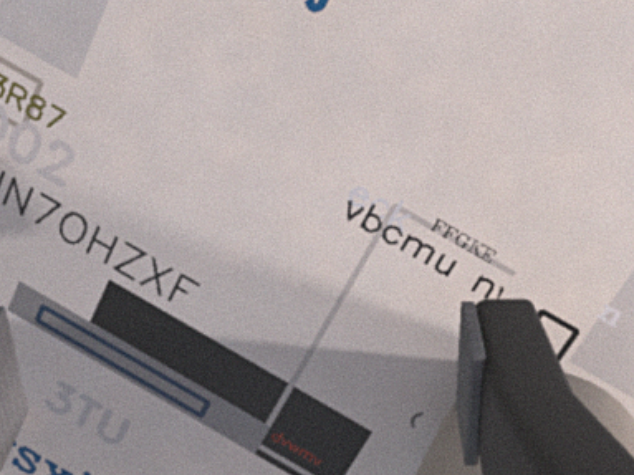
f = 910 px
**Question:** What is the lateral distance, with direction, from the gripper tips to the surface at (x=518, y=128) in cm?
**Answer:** right 6.1 centimeters

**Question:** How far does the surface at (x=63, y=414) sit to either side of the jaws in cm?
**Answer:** left 7.1 centimeters

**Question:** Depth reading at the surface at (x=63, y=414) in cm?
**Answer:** roughly 28.3 centimeters

